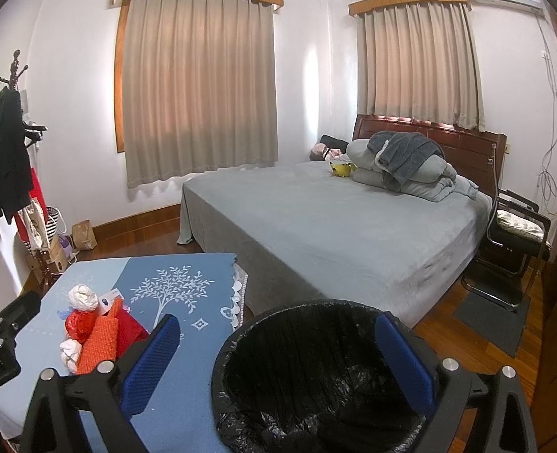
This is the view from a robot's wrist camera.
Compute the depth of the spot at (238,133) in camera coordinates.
238.7 cm
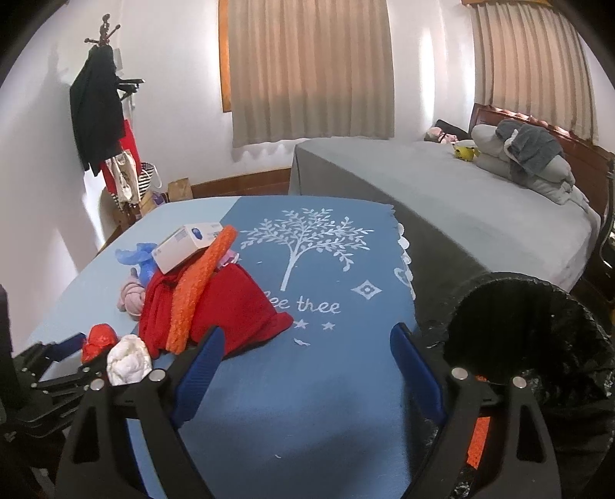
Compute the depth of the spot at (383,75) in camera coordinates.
175.8 cm
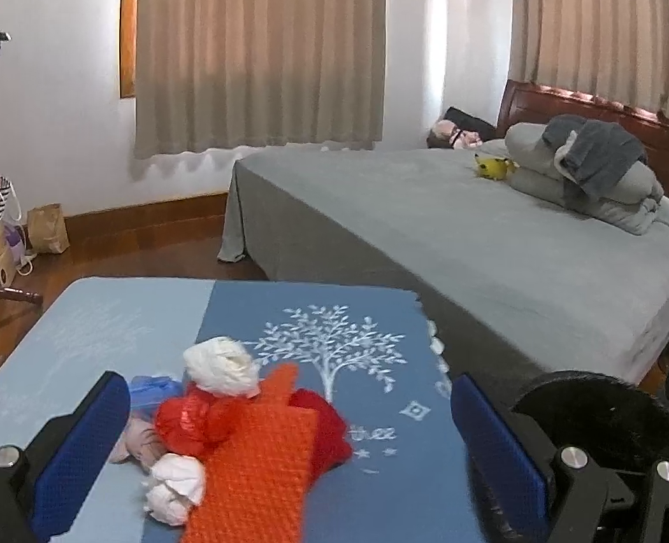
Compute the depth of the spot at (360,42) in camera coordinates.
228.1 cm
